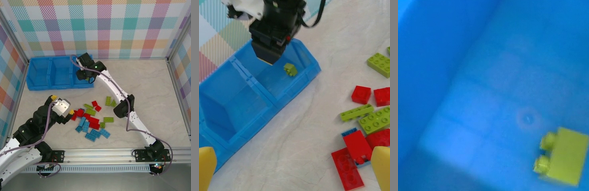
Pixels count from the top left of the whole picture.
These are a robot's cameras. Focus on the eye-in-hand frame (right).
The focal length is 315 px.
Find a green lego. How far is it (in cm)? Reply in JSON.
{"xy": [563, 157], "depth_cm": 19.1}
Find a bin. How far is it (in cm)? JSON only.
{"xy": [481, 114], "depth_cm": 23.2}
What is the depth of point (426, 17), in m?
0.15
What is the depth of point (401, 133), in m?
0.19
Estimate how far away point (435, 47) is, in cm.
17.7
